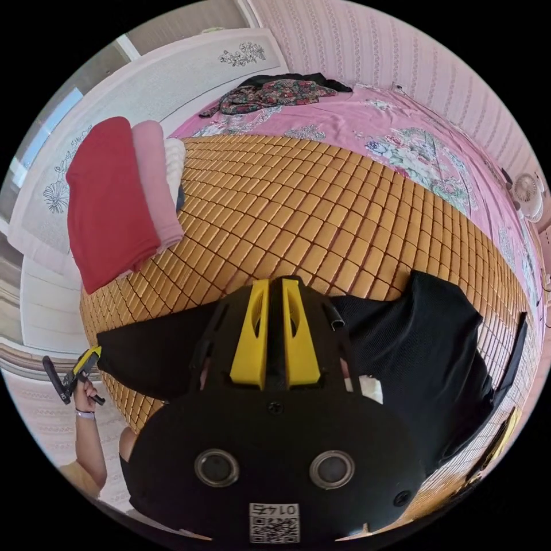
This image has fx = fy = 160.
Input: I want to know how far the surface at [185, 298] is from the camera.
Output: About 21.8 cm
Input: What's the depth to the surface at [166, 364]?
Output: About 18.6 cm
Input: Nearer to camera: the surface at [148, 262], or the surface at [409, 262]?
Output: The surface at [409, 262]
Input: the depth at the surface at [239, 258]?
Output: About 21.5 cm
